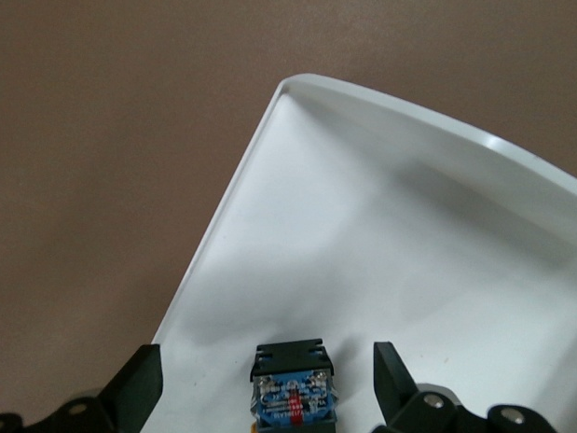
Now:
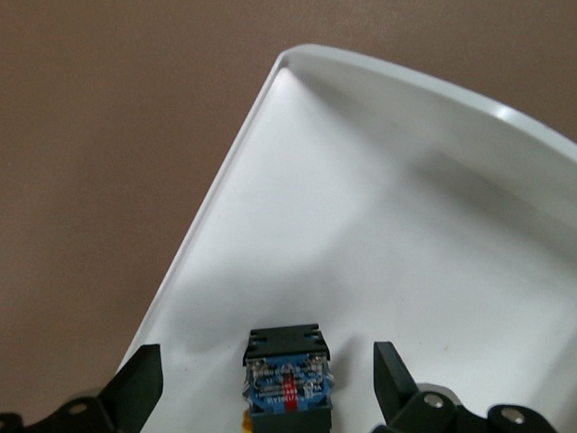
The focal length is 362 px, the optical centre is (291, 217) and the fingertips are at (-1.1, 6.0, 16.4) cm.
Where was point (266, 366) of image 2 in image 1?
[272, 383]
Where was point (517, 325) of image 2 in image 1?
[515, 332]
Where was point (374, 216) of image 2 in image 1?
[365, 224]
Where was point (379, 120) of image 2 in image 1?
[373, 139]
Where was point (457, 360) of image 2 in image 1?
[457, 368]
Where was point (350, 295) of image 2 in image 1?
[348, 300]
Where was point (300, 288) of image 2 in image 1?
[301, 297]
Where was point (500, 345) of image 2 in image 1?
[499, 352]
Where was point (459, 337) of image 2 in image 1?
[458, 345]
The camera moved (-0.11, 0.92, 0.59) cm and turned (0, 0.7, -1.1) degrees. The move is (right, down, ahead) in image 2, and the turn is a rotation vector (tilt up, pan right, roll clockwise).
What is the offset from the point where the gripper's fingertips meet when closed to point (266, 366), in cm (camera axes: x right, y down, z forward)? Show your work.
In image 1: (272, 383)
Lens distortion: small
With the camera's turn undone = (272, 383) rotated by (0, -0.7, 1.1) degrees = (264, 383)
Shift in y = 383 - 366 = 17 px
Pixels from centre = 383 - 217 = 166 px
Depth = (focal length * move down - pixels from centre * move ahead) / shift = (362 * 0.92 - 166 * 0.59) / 17 = (333.04 - 97.94) / 17 = 235.1 / 17 = 13.8 cm
Right of the camera = (x - centre x) * depth / focal length = (266 - 291) * 13.8 / 362 = -1.0 cm
Down from the camera = (y - centre y) * depth / focal length = (366 - 217) * 13.8 / 362 = 5.7 cm
From the fingertips = (right, down, depth) - fingertips = (-1.0, 5.7, 13.8) - (-1.1, 6.0, 16.4) = (0.1, -0.3, -2.6) cm
Between the fingers? maybe
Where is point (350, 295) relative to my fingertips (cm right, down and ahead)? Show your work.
In image 1: (348, 300)
Lens distortion: small
With the camera's turn undone = (348, 300) rotated by (0, -0.7, 1.1) degrees = (342, 301)
Shift in x = 342 - 350 = -8 px, too small to triangulate
Depth by eye ≈ 17.0 cm
Right of the camera = (x - centre x) * depth / focal length = (350 - 291) * 17.0 / 362 = 2.8 cm
Down from the camera = (y - centre y) * depth / focal length = (295 - 217) * 17.0 / 362 = 3.7 cm
From the fingertips = (right, down, depth) - fingertips = (2.8, 3.7, 17.0) - (-1.1, 6.0, 16.4) = (3.9, -2.3, 0.6) cm
Between the fingers? no
